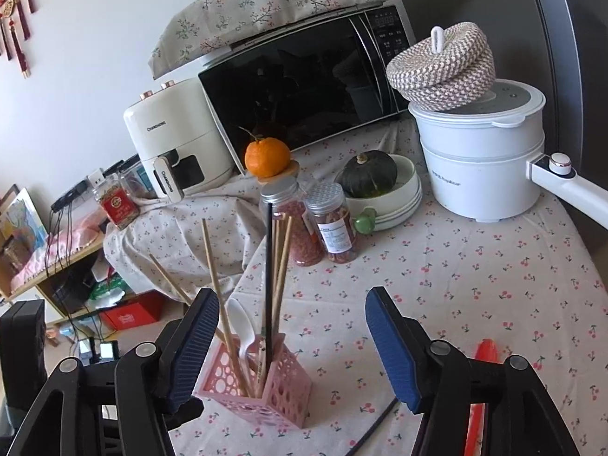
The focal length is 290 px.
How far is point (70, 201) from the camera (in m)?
0.89
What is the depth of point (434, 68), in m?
0.29
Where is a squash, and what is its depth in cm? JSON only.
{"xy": [370, 174], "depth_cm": 45.2}
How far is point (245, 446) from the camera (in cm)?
25.0
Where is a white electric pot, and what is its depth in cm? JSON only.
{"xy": [489, 166], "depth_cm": 31.9}
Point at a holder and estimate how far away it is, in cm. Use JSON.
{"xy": [282, 405], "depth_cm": 23.2}
